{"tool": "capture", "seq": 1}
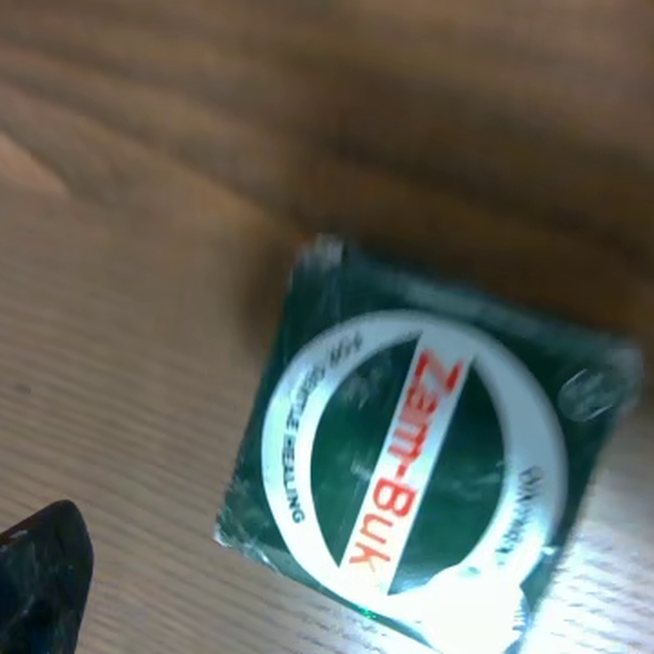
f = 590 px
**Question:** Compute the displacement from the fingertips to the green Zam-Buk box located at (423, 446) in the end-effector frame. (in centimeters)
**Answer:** right 0.9 centimetres; up 0.8 centimetres; forward 1.4 centimetres

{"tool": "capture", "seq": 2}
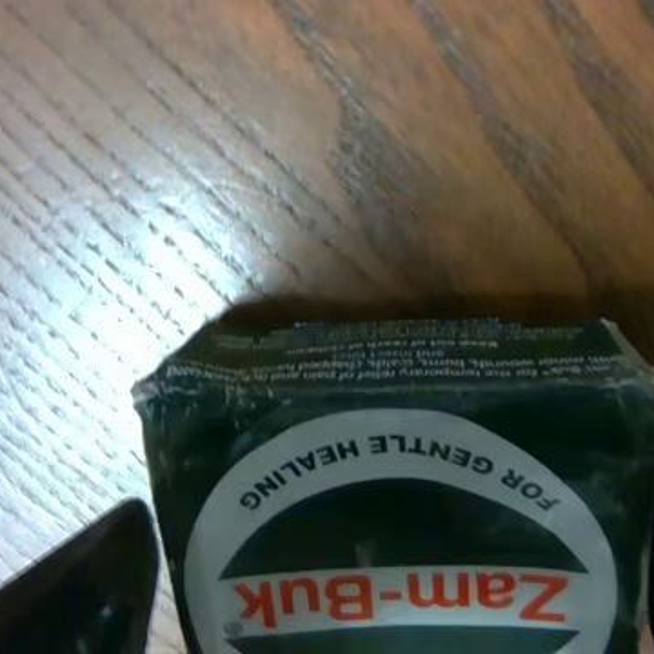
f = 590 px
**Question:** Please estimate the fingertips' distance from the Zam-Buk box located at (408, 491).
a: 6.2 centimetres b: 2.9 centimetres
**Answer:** b

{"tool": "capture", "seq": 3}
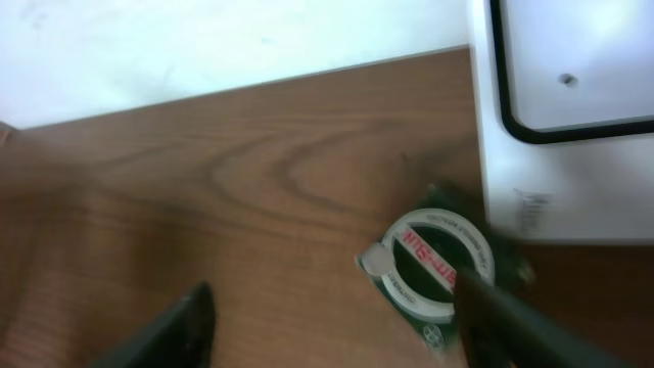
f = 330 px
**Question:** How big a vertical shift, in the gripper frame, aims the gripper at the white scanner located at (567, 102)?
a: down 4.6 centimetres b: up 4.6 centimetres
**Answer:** b

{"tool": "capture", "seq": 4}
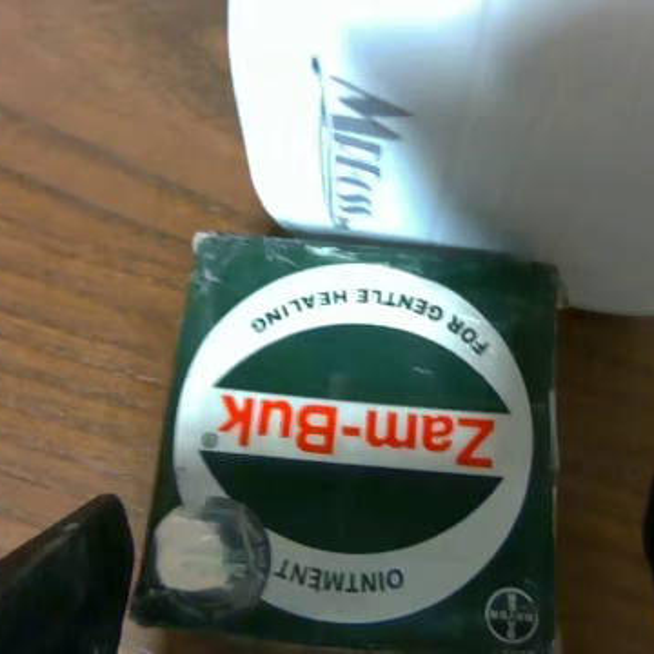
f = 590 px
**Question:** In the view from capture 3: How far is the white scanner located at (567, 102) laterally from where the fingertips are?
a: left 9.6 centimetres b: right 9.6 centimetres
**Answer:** b

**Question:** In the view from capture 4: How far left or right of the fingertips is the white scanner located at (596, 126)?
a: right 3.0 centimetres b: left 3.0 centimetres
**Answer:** a

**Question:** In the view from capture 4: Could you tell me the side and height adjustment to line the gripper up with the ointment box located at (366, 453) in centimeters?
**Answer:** left 0.1 centimetres; up 1.6 centimetres

